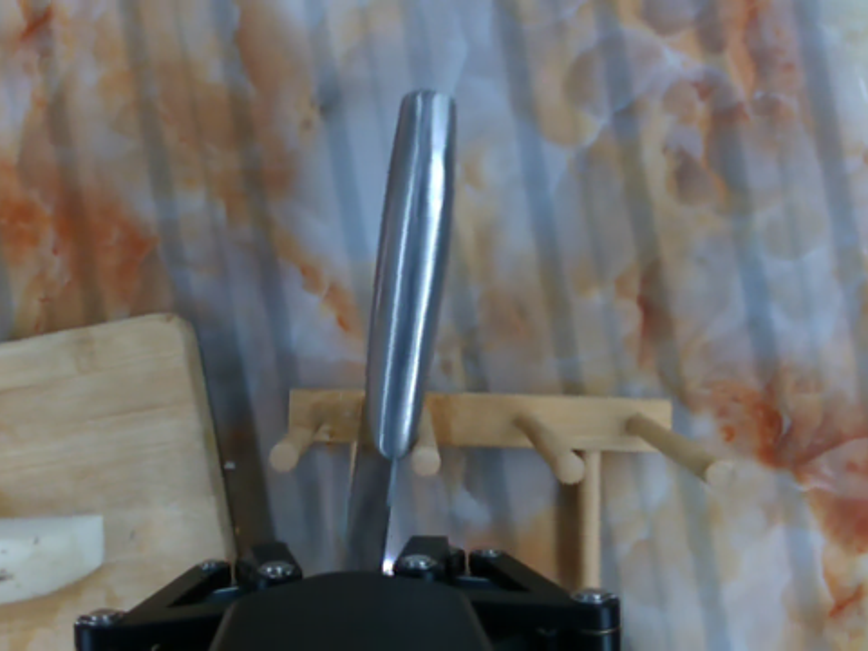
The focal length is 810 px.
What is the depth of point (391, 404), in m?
0.26
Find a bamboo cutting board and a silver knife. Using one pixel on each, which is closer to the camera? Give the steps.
Bamboo cutting board: pixel (47, 425), depth ≈ 34.9 cm
Silver knife: pixel (416, 201), depth ≈ 25.8 cm
Comparison: 25.8 < 34.9
Closer: silver knife
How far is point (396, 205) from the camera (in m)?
0.26
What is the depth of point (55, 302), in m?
0.36
